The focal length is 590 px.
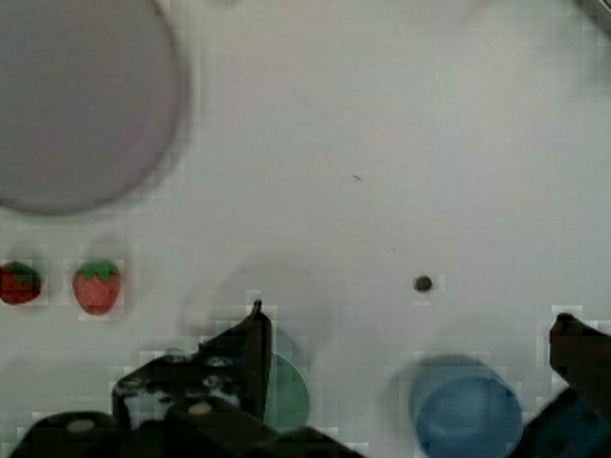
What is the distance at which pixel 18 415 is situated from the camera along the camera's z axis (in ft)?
1.650

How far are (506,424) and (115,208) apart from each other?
36.9cm

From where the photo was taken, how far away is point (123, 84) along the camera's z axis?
448mm

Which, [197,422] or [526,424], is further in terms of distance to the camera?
[526,424]

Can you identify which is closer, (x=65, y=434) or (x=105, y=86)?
(x=65, y=434)

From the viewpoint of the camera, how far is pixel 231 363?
0.123m

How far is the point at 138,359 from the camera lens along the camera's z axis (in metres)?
0.502

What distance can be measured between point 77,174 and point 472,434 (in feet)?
1.264

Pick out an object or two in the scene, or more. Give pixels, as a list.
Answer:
- grey plate (37, 100)

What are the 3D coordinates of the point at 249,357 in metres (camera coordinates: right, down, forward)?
(-0.012, 0.027, 0.125)

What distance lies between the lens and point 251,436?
0.090 m

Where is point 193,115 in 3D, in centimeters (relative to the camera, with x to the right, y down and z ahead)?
(-9.1, -9.3, 47.6)

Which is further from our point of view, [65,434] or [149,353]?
[149,353]

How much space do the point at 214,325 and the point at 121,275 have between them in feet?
0.294

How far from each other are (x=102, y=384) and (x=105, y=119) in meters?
0.225

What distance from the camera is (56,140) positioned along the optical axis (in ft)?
1.488

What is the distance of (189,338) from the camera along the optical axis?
506 mm

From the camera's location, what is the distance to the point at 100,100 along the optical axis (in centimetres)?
44.9
